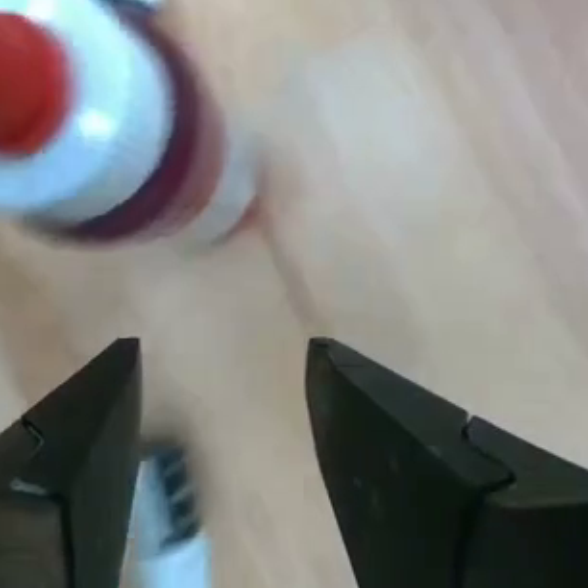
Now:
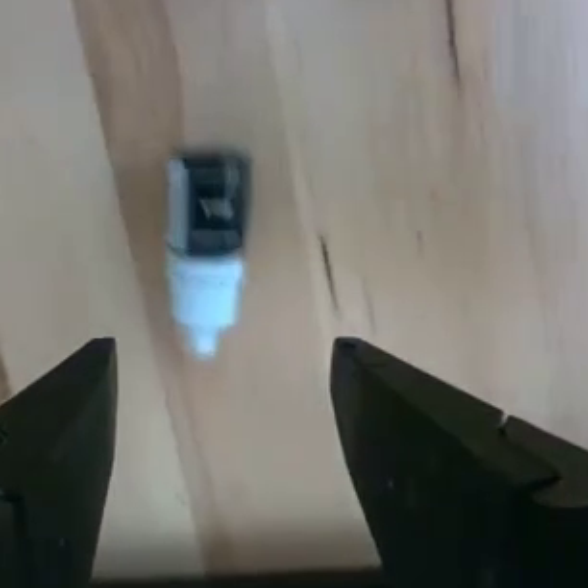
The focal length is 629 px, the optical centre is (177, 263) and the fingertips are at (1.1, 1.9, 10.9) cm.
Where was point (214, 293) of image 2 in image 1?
[183, 577]
